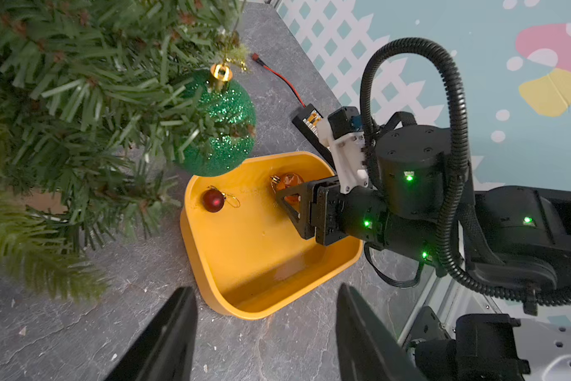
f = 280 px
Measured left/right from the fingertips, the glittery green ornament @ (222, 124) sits 0.7 inches left.
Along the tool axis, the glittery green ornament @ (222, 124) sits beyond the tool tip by 2.0 inches.
